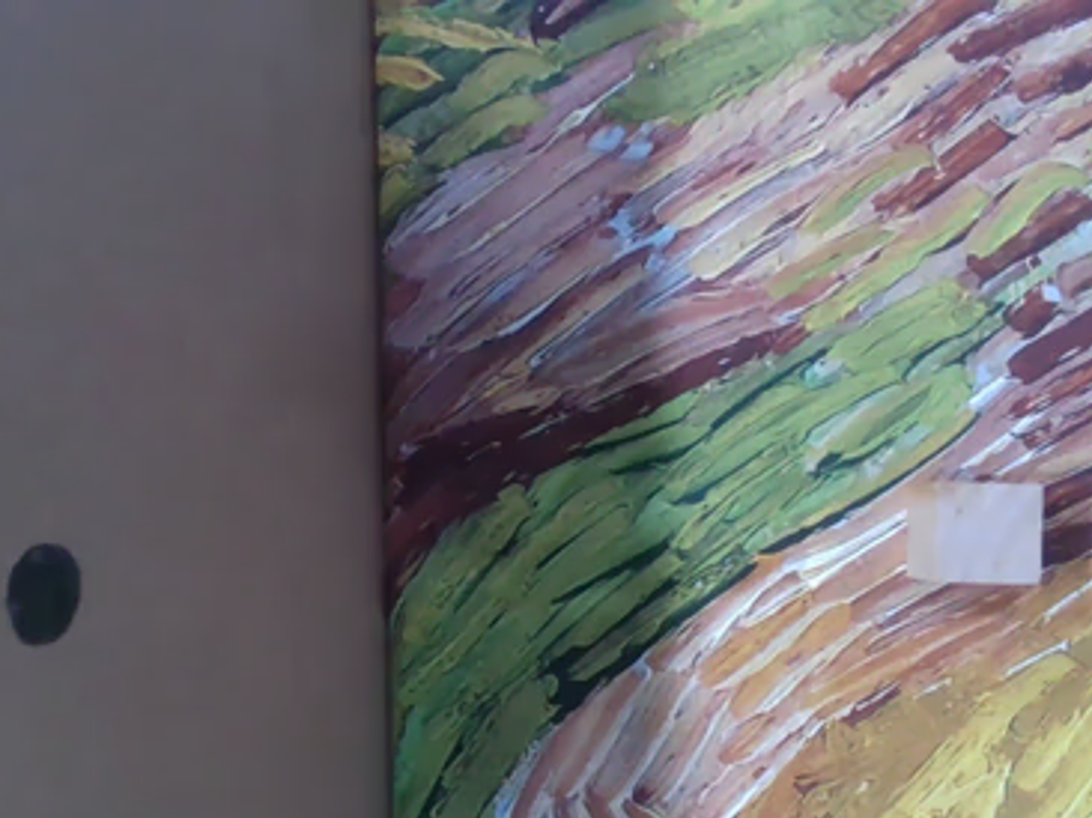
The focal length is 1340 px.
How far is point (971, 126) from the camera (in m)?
0.427
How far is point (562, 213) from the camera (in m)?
0.424
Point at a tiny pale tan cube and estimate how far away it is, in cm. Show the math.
Pixel: (974, 520)
Opposite edges: (975, 485), (975, 583)
Size in pixels = 583 − 485 = 98 px
Actual size ≈ 2.9 cm
Depth = focal length × actual size / size in pixels = 1340 × 2.9 / 98 = 39.7 cm
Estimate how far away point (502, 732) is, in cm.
42.1
